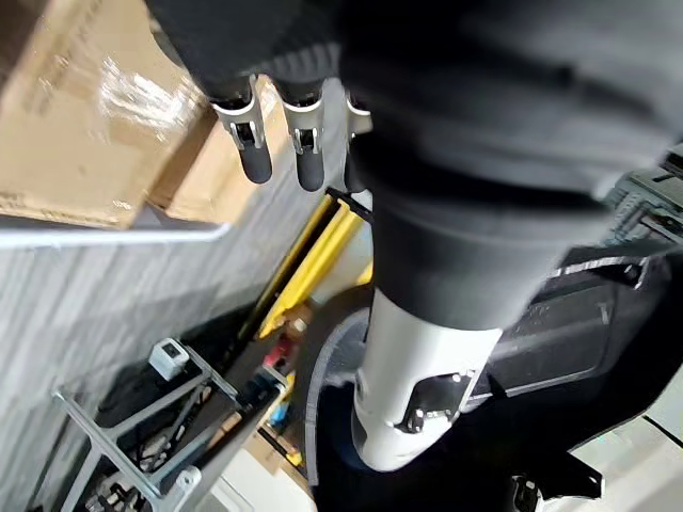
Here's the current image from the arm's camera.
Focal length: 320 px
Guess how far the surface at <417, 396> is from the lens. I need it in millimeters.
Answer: 119 millimeters
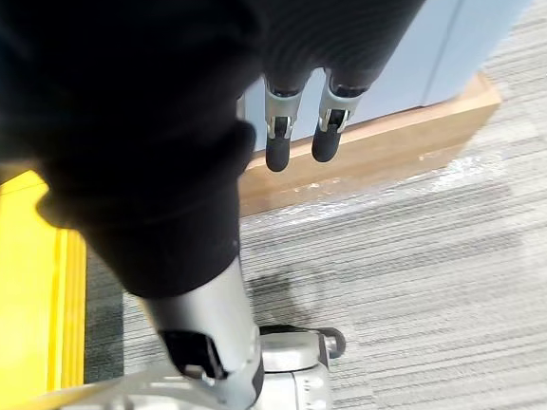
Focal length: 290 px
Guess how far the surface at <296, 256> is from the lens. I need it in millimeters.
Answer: 565 millimeters
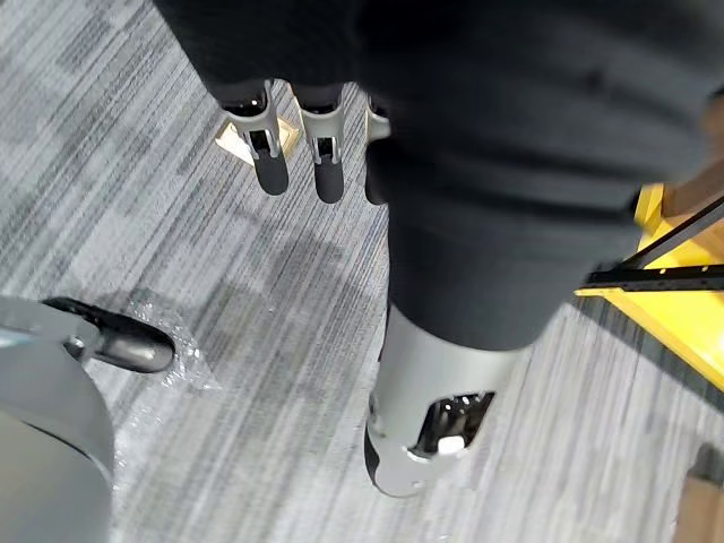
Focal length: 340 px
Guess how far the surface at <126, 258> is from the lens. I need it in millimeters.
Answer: 528 millimeters
